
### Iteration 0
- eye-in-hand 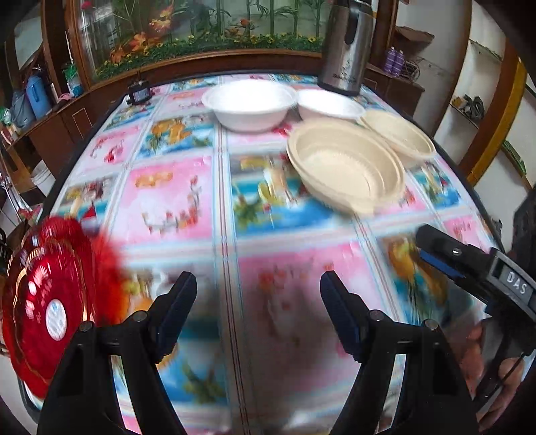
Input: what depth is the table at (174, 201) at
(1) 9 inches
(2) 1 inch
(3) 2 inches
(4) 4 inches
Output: (1) 9 inches
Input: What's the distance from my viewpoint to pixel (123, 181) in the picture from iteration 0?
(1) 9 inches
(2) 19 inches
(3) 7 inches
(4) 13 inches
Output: (1) 9 inches

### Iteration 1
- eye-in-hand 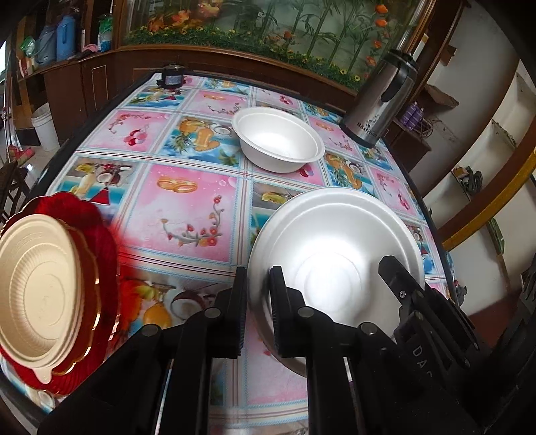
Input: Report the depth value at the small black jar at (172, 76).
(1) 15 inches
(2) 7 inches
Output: (1) 15 inches
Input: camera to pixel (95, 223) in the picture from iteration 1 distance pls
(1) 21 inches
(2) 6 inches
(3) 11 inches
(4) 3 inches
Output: (2) 6 inches
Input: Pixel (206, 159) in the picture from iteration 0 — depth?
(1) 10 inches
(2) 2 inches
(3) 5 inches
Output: (1) 10 inches
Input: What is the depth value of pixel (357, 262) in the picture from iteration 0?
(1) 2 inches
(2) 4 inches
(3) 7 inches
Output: (3) 7 inches
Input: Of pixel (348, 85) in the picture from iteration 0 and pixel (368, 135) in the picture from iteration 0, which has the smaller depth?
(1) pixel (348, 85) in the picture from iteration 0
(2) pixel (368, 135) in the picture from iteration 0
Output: (2) pixel (368, 135) in the picture from iteration 0
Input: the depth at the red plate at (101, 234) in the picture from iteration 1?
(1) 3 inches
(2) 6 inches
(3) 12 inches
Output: (2) 6 inches
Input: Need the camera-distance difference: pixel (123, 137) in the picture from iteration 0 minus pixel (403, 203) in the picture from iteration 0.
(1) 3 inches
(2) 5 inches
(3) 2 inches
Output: (1) 3 inches
